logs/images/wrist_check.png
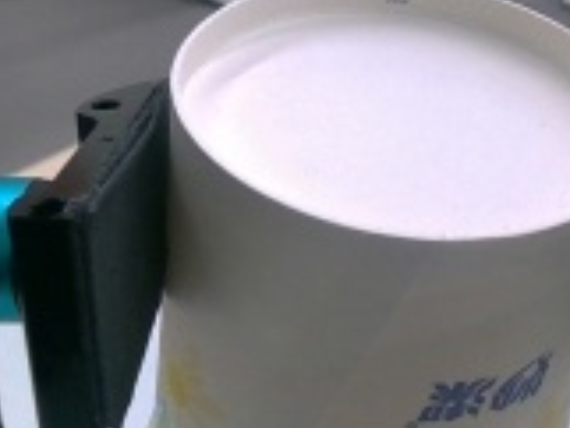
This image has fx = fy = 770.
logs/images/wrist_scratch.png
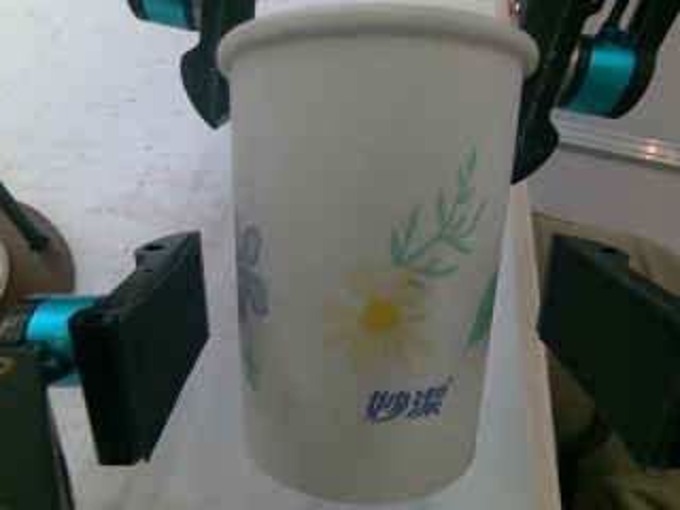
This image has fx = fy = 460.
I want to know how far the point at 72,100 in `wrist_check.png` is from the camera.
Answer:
175.0 cm
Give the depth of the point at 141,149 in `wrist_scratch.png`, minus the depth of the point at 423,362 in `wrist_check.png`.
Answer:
17.2 cm
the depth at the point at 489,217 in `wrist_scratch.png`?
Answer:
7.3 cm
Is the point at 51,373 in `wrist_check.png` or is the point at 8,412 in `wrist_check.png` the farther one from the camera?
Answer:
the point at 8,412 in `wrist_check.png`
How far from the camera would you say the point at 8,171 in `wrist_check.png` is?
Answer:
150.8 cm
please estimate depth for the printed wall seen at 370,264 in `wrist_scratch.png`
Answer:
7.5 cm
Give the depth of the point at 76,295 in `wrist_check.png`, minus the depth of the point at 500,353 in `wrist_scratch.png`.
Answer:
-11.9 cm
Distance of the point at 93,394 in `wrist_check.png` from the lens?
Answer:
8.1 cm
